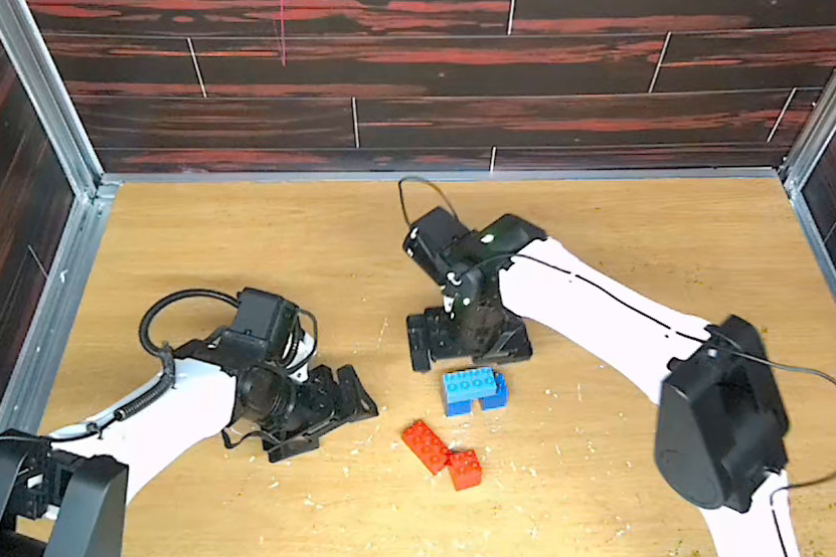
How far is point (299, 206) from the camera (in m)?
1.185
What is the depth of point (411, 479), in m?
0.907
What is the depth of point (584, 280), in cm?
62.3
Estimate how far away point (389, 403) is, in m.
0.967
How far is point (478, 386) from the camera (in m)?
0.925
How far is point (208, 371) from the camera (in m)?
0.640
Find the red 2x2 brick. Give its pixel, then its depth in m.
(467, 470), 0.874 m
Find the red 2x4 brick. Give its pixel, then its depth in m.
(430, 450), 0.910 m
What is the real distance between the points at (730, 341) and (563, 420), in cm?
42.9
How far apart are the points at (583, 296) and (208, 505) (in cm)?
54.9
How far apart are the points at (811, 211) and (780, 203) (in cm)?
8.9
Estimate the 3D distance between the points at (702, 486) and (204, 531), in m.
0.580
